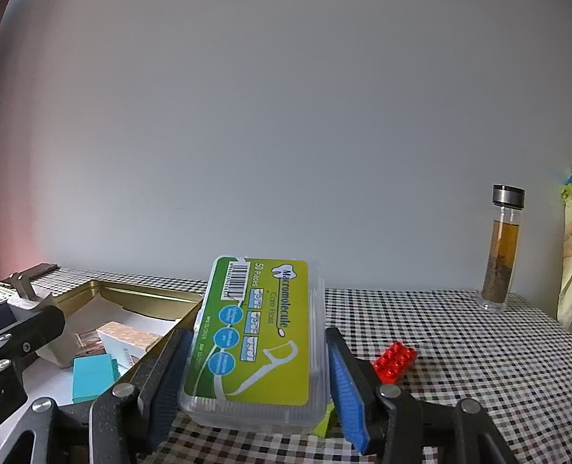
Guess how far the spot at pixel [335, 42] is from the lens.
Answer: 423 millimeters from the camera.
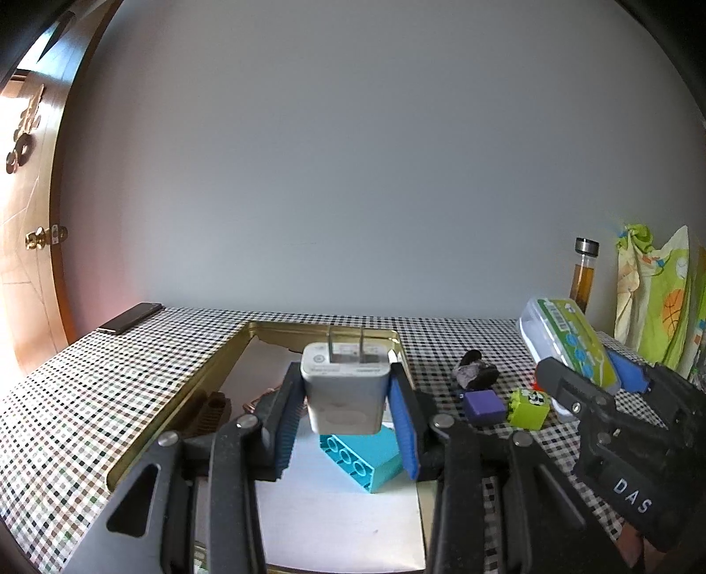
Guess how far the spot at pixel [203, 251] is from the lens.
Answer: 488 millimeters from the camera.
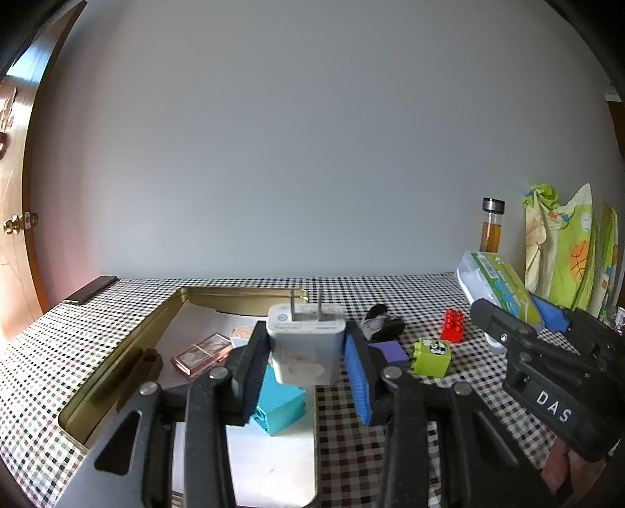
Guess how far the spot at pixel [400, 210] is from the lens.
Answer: 477 millimeters from the camera.
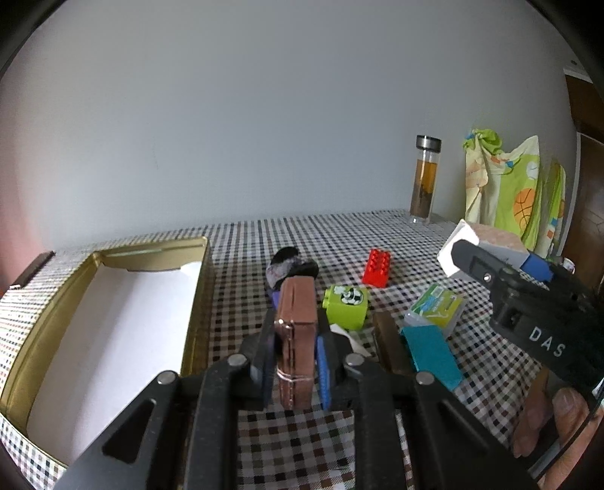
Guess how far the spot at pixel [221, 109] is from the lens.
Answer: 353 millimeters from the camera.
